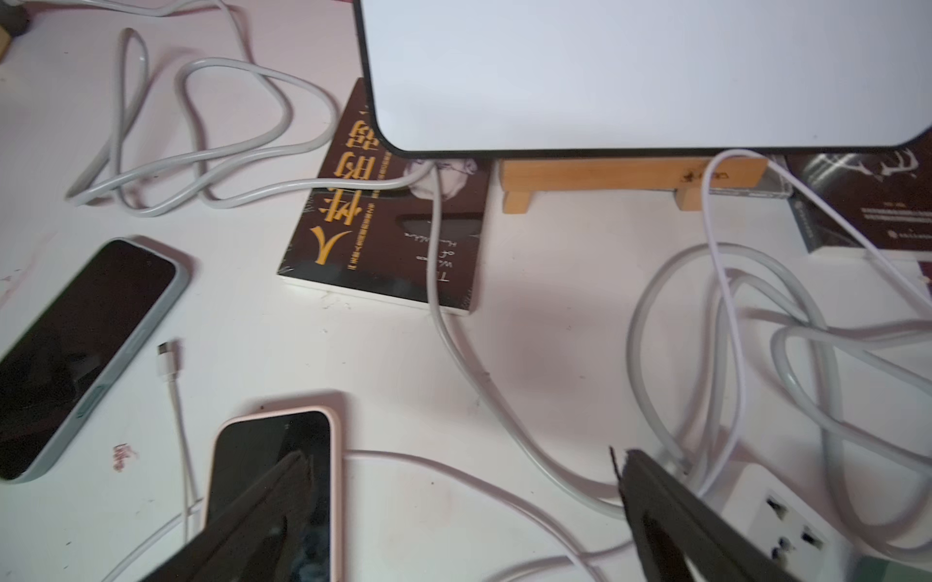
Query: From the fingertips, how far forward (along the gripper axis) is the book at <357, 247> in mm?
Result: Roughly 174 millimetres
Query: Is the book at <357, 247> within 40 millimetres of the gripper's line of approach?
Result: Nope
Query: How far should the end effector advance along its axis to be level with the phone at <114, 280> in mm?
Result: Roughly 152 millimetres
